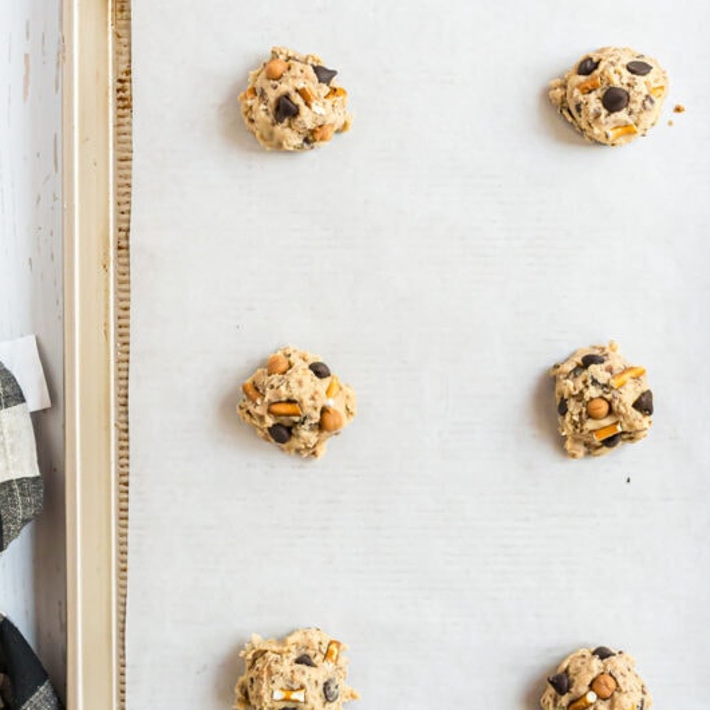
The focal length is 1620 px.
- Find the distance between the raw cookie dough seen at (294, 682) and the camera. Give it in centimetres.
- The raw cookie dough seen at (294, 682) is at a depth of 71.8 centimetres.
- From the camera, how far is the white parchment paper seen at (437, 389)? Give it in centimetres.
- The estimated depth of the white parchment paper seen at (437, 389) from the camera is 74.0 centimetres.
